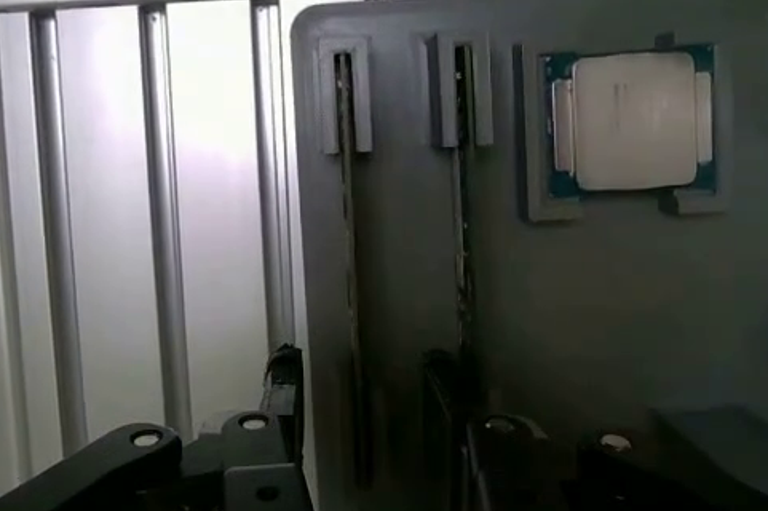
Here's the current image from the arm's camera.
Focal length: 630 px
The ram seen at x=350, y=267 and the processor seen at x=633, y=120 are 0.098 m apart.
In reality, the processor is 0.051 m wide.
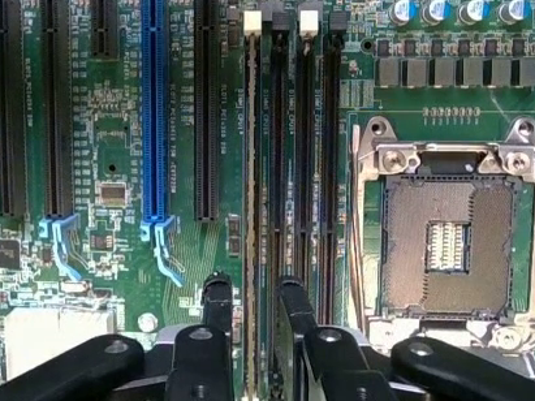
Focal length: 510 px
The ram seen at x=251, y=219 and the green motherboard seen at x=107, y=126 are 0.070 m apart.
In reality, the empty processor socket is 0.049 m wide.
